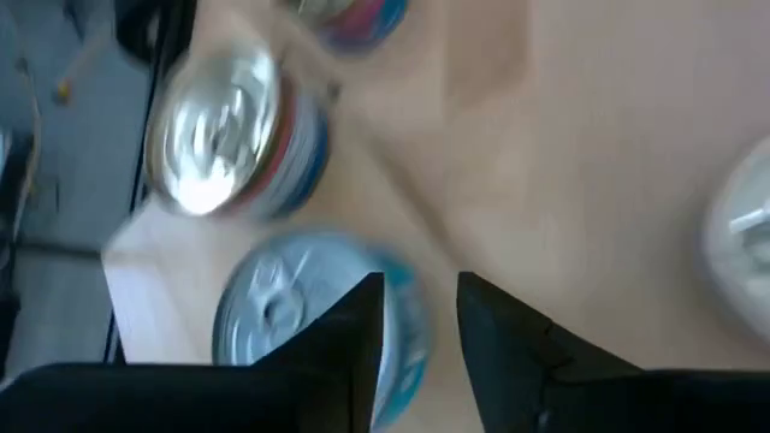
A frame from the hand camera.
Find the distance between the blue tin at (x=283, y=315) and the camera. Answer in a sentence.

The depth is 151 mm.

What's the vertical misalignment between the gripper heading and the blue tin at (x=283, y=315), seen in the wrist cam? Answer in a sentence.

Offset is 31 mm down.

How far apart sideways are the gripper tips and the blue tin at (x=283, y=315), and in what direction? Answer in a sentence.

That's 51 mm left.

